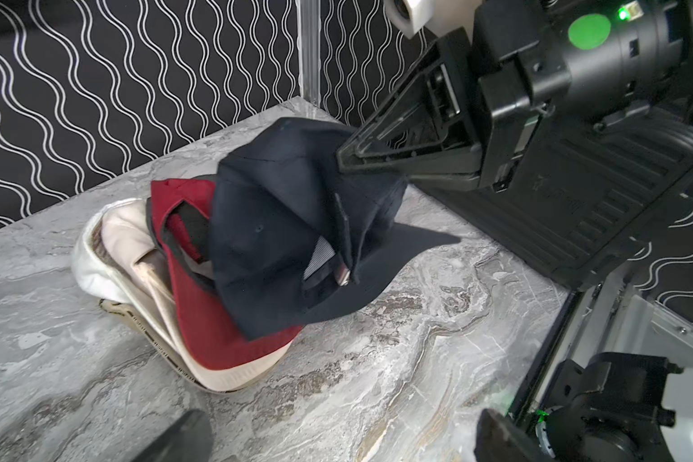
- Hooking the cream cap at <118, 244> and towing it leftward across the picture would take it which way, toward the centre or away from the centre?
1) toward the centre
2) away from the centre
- 2) away from the centre
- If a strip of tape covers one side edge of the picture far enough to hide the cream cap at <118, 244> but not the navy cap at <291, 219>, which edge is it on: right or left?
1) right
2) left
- 2) left
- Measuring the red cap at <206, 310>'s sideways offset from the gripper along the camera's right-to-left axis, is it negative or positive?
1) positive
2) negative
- 1) positive
